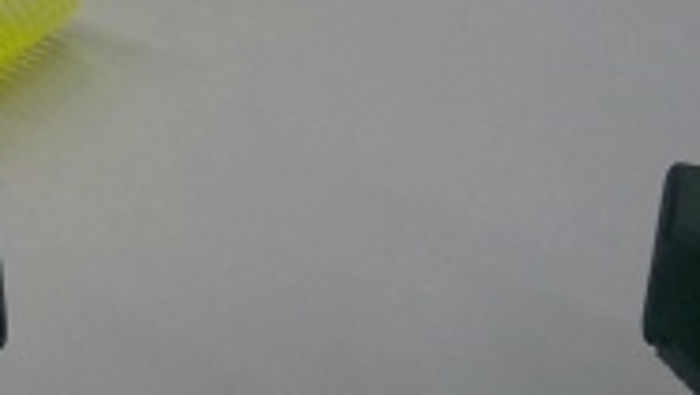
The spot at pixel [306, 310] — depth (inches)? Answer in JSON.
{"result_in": 6.5}
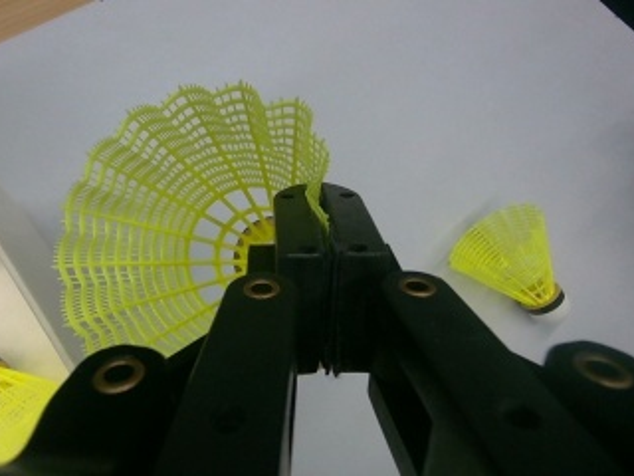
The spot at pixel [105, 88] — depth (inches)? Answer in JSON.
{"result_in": 11.6}
